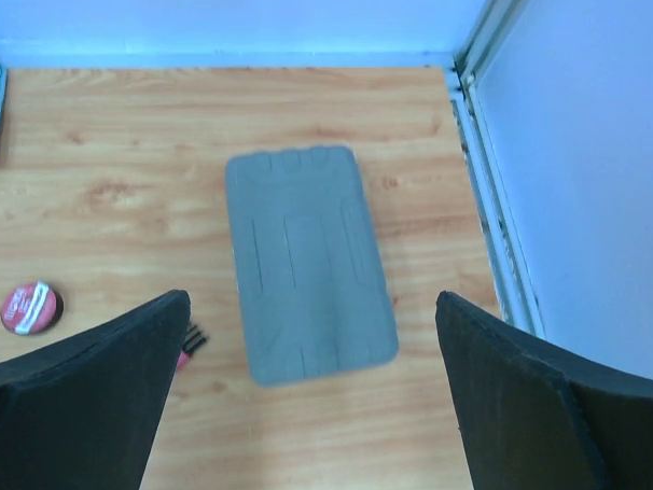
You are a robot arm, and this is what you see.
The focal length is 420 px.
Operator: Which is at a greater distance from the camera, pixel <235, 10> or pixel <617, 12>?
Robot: pixel <235, 10>
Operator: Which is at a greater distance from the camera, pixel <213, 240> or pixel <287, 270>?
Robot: pixel <213, 240>
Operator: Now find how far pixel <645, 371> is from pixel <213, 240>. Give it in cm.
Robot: 37.5
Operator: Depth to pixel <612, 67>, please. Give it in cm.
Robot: 33.5
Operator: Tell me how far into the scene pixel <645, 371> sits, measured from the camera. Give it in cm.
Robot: 32.3
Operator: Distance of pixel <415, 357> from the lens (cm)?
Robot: 37.2
